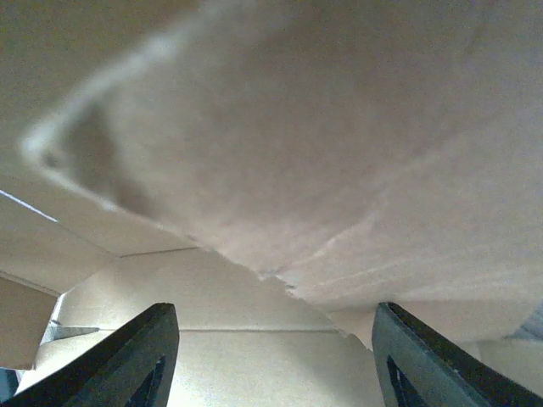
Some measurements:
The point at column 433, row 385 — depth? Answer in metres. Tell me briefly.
About 0.066 meters.
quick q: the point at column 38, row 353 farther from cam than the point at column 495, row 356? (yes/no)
Yes.
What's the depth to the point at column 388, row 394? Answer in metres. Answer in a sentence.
I'd say 0.090 meters.
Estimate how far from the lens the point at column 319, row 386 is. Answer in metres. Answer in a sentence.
It's about 0.170 meters away.
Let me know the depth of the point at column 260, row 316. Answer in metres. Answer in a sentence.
The depth is 0.203 meters.
